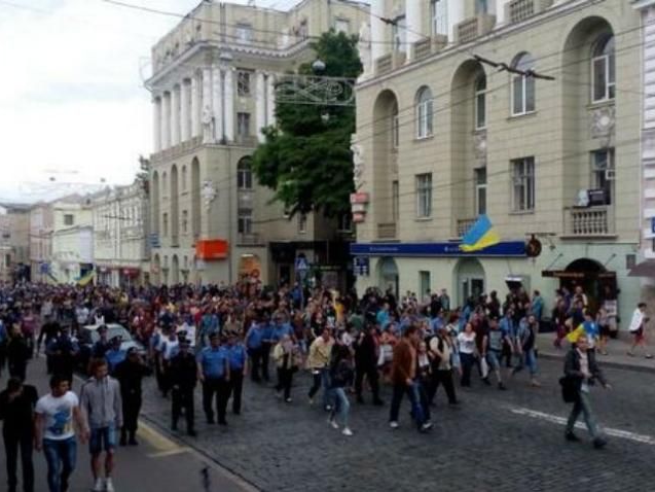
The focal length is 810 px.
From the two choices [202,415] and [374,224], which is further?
[374,224]

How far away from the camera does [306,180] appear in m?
38.8

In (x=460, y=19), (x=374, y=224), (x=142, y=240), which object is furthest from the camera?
(x=142, y=240)

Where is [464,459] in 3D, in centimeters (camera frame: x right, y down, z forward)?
(182, 284, 1084)

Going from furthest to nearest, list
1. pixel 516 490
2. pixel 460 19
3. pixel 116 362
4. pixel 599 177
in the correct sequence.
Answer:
pixel 460 19 → pixel 599 177 → pixel 116 362 → pixel 516 490

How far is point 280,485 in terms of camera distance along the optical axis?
9968 mm

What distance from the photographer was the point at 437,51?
106 ft

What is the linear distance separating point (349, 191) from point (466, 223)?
953cm

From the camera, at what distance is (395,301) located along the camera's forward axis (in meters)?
30.1

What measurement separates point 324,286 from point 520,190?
11.2 meters

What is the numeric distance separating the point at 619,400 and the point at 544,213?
42.7ft

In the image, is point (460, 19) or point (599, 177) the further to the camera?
point (460, 19)

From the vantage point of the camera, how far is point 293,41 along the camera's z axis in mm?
57842

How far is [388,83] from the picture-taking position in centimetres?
3556

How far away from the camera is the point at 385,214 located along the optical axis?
37033mm

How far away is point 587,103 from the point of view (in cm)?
2627

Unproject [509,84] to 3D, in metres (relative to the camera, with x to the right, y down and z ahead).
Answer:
(6.44, -5.69, 28.75)

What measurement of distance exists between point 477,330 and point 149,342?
8846 mm

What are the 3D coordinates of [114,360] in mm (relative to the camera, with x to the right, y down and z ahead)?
(-3750, 2020, 14318)

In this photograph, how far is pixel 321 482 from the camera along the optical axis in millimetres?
10039

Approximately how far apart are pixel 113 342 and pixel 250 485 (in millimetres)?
5712

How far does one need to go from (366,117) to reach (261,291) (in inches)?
367

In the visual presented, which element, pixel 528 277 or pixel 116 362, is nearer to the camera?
pixel 116 362
